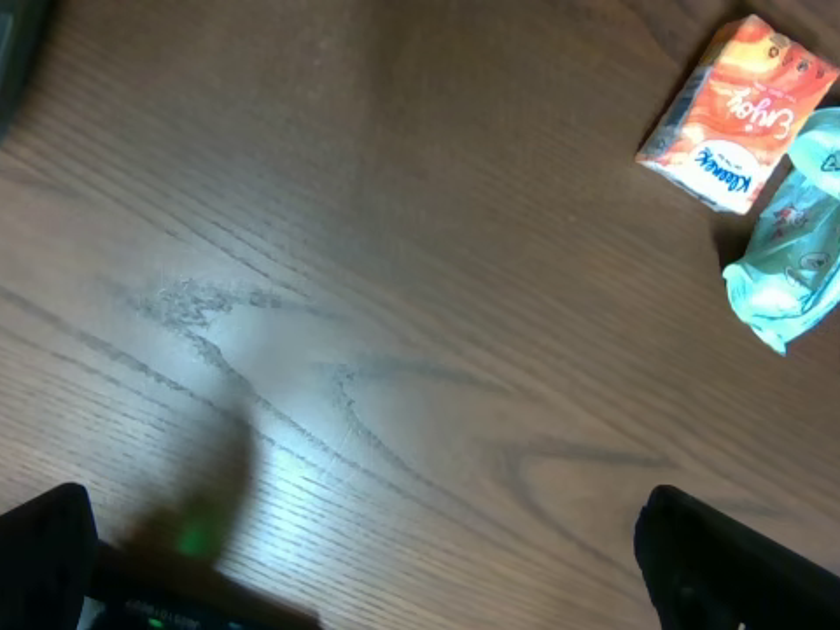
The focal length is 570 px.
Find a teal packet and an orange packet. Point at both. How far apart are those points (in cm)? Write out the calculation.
Teal packet: pixel (814, 228), depth ≈ 27.5 cm
Orange packet: pixel (735, 114), depth ≈ 25.5 cm
Difference across the image ≈ 7.1 cm
Depth difference = 27.5 − 25.5 = 2.0 cm
Straight-line distance = √(difference across the image² + depth difference²) = √(7.1² + 2.0²) = 7.4 cm
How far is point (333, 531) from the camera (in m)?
0.346
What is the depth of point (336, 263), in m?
0.299
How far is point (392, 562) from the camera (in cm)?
35.4
